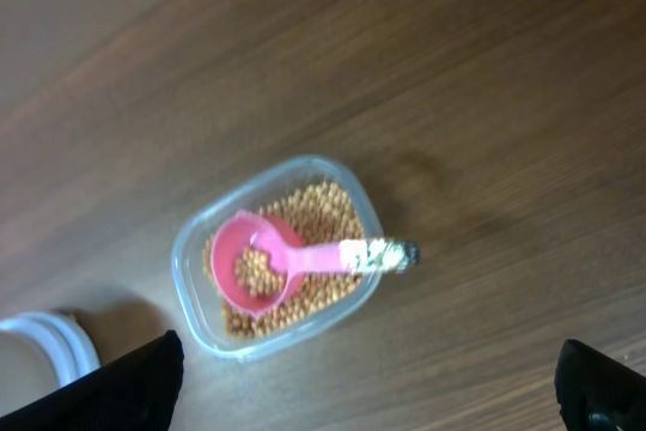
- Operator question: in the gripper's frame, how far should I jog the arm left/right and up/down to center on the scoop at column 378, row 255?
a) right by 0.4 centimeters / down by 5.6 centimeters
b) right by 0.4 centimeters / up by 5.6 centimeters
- a
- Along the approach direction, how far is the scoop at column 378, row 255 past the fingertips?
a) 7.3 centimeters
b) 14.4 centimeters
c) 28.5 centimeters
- b
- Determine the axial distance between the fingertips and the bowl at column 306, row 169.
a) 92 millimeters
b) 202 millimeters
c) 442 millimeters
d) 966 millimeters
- b
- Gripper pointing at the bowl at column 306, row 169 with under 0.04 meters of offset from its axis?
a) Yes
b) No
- b
